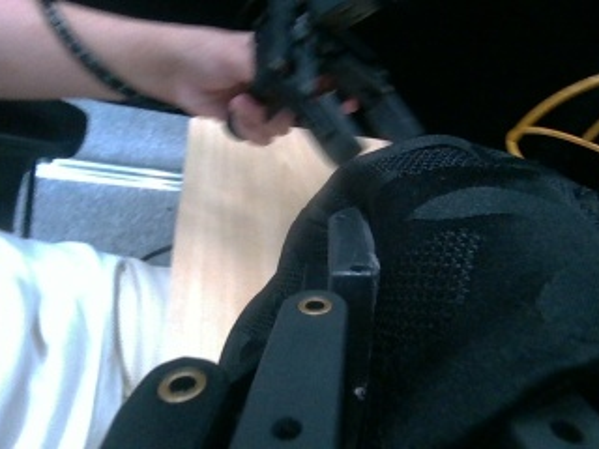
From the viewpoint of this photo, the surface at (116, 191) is 122 cm away.
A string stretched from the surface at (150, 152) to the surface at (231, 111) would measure 113 cm.
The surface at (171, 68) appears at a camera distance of 33 cm.
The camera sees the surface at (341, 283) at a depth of 8 cm.
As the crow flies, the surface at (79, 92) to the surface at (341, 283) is 38 cm.
